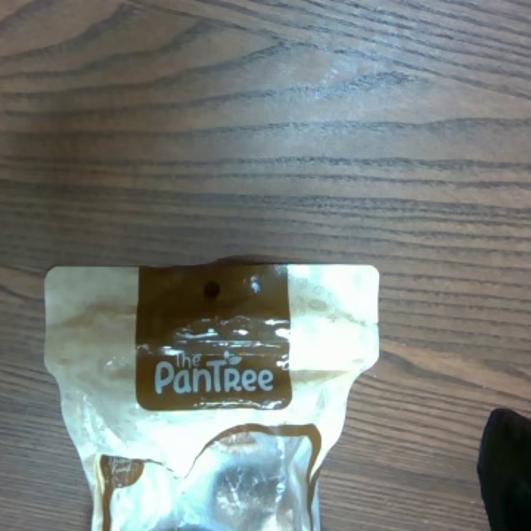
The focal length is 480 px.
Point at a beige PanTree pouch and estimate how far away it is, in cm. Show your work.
Position in the image: (208, 356)
Edge pixels: (61, 396), (347, 396)
Span in pixels = 347 - 61 = 286 px
Actual span ≈ 13.7 cm
Depth = focal length × actual span / span in pixels = 480 × 13.7 / 286 = 23.0 cm
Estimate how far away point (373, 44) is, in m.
0.197
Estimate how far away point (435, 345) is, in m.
0.239
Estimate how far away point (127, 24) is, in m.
0.195
